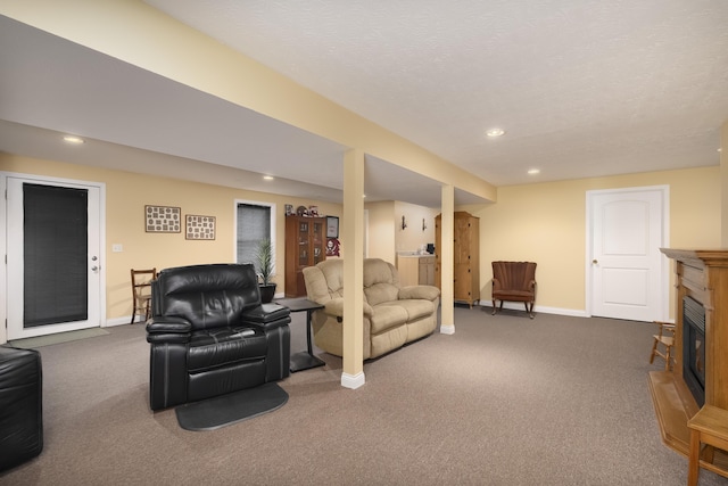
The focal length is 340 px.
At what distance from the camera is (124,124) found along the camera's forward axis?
2.34 meters

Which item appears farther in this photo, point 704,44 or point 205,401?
point 205,401

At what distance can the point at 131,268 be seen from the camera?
17.2 feet

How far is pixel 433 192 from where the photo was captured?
17.4ft

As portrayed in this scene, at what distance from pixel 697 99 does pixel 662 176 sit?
312 centimetres

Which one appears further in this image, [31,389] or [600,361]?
[600,361]

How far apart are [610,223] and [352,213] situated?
15.8 ft

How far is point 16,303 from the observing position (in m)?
4.26

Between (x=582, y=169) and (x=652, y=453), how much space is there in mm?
4029

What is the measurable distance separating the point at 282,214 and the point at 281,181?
157 centimetres

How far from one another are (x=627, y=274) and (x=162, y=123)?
21.2ft

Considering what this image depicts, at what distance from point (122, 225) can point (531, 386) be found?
5725 mm

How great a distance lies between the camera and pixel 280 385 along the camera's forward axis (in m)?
2.95

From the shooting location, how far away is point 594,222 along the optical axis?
5.61 metres

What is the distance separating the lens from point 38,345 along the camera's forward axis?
13.2 ft

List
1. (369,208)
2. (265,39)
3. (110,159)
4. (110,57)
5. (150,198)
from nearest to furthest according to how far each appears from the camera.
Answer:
(110,57) → (265,39) → (110,159) → (150,198) → (369,208)

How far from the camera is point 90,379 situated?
3.07 metres

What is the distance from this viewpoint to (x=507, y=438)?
7.11ft

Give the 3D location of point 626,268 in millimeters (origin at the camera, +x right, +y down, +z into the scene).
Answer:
(4139, 395, 5383)

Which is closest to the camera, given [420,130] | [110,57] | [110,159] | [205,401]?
[110,57]

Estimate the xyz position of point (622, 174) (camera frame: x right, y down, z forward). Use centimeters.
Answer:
(406, -107, 536)

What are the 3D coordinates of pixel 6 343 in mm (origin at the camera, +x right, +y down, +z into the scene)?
(-4365, 1221, 4160)

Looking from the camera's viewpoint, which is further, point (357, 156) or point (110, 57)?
point (357, 156)
